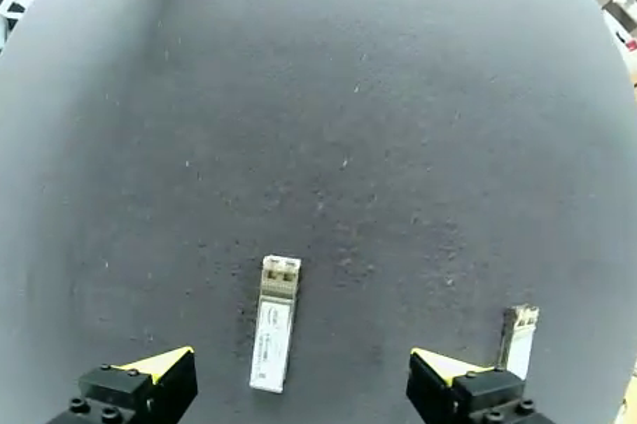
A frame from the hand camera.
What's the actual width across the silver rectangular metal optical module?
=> 1.3 centimeters
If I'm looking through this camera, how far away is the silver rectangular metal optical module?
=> 10.9 centimeters
